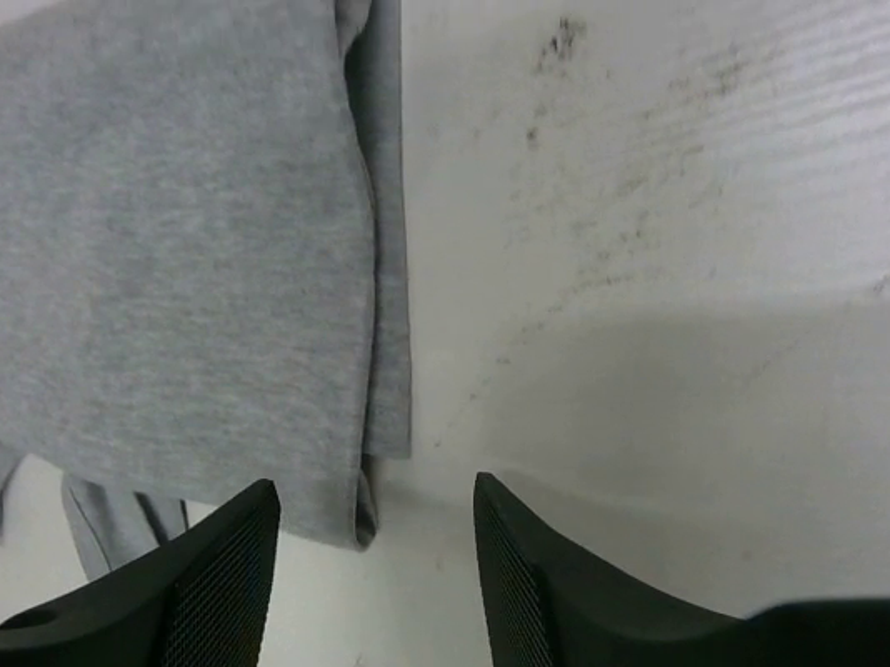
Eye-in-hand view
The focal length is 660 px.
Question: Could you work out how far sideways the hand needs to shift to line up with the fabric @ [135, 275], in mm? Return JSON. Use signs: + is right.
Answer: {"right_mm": -83}

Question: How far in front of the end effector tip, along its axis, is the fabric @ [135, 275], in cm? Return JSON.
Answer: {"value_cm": 9.7}

